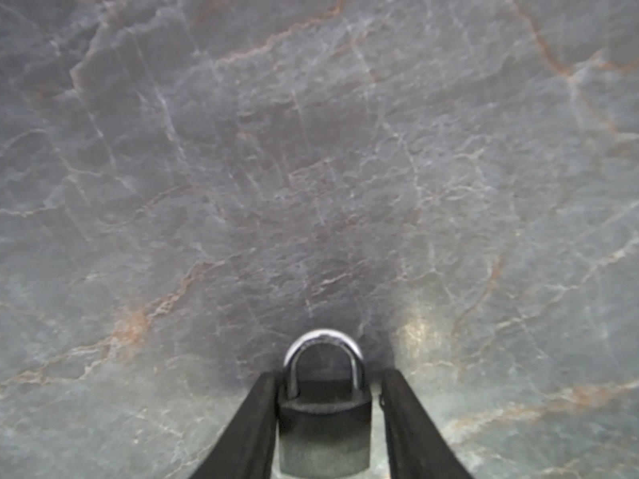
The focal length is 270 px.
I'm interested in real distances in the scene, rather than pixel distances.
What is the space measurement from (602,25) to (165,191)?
0.13m

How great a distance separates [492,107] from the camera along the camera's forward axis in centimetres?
7.5

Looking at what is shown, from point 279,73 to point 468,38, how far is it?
0.171 feet

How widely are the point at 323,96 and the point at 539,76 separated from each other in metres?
0.06

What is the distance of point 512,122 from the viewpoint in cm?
7.5

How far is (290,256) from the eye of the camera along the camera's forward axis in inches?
3.47

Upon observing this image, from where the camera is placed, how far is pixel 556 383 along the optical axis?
3.74 inches

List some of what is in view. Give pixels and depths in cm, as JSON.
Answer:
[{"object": "dark padlock", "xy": [325, 418], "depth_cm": 8.2}]

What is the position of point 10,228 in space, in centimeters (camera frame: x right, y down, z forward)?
(-10.1, -0.4, 9.0)

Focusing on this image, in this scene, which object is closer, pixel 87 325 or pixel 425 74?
pixel 425 74

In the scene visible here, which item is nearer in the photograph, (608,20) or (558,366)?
(608,20)

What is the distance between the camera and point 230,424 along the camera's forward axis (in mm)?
71

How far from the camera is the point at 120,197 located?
86mm

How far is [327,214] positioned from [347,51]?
0.140 ft

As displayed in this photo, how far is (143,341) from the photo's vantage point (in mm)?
98

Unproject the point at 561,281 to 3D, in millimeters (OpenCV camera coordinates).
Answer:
(79, 13, 86)

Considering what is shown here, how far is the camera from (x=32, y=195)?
0.287ft
